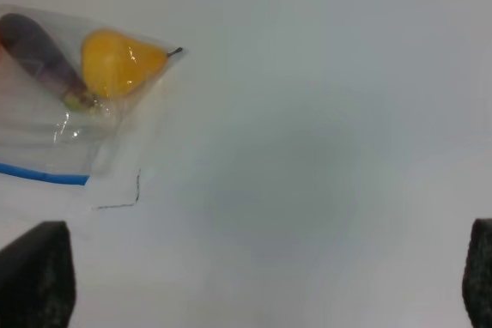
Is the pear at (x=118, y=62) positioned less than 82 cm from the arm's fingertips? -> Yes
